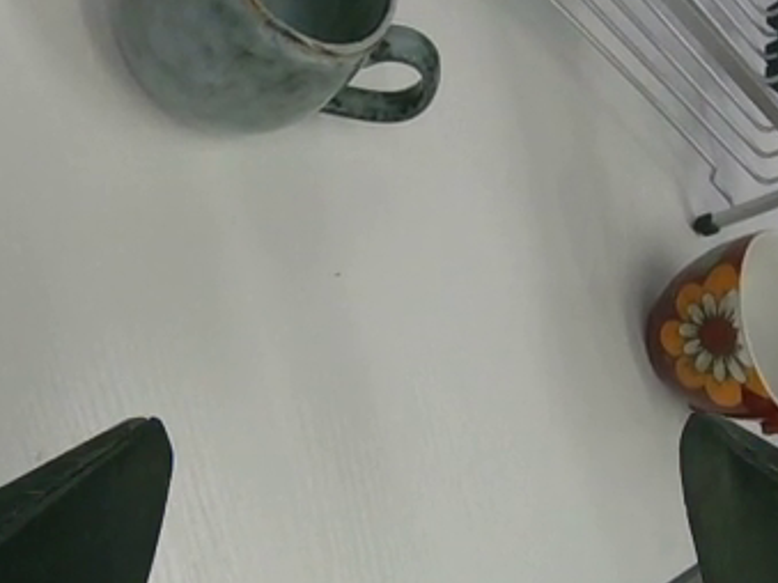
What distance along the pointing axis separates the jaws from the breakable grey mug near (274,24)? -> Roughly 18.5 centimeters ahead of the tips.
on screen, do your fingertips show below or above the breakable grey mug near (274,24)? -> The fingertips appear below the breakable grey mug near (274,24) in the photo.
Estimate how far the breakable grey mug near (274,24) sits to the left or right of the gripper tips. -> My estimate is 5.0 centimeters to the left.
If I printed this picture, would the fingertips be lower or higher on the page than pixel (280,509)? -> The fingertips are higher in the picture.
